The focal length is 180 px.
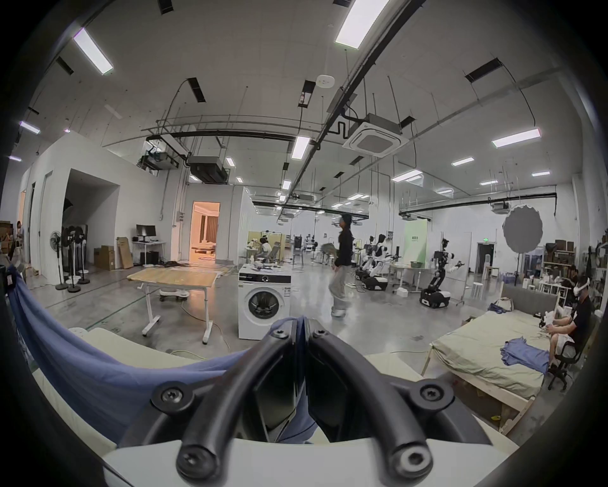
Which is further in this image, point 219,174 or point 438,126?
point 219,174

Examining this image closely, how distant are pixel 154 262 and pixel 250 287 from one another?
5034mm

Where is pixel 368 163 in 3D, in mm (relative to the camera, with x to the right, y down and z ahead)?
(3082, -3858, 7710)

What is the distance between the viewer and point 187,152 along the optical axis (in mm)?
4171

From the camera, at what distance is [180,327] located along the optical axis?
1.829 metres

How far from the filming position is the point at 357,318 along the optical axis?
285.6cm

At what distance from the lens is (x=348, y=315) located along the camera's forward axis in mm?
3003

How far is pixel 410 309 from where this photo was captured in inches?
125.48

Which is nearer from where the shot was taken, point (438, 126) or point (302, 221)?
point (438, 126)

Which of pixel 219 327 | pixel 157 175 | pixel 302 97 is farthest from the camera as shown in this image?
pixel 157 175

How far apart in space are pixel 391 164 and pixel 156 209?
9.622m

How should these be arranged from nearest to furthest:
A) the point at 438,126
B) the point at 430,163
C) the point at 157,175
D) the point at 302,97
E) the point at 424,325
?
the point at 424,325
the point at 438,126
the point at 302,97
the point at 157,175
the point at 430,163

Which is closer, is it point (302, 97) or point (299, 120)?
point (302, 97)

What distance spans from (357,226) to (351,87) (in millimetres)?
7126

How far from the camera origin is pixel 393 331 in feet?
7.632

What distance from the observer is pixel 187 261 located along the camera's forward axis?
6005 mm

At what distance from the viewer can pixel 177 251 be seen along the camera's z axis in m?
5.701

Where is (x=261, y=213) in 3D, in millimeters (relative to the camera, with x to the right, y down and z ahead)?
(-2185, -1565, 8926)

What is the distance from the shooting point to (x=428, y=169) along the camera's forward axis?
705.0 centimetres

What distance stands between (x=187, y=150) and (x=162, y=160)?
116.9 centimetres

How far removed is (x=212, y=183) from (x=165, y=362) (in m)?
6.971

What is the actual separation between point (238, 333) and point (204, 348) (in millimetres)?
455

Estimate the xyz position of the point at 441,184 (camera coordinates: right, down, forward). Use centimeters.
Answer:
(775.6, -333.6, 786.0)
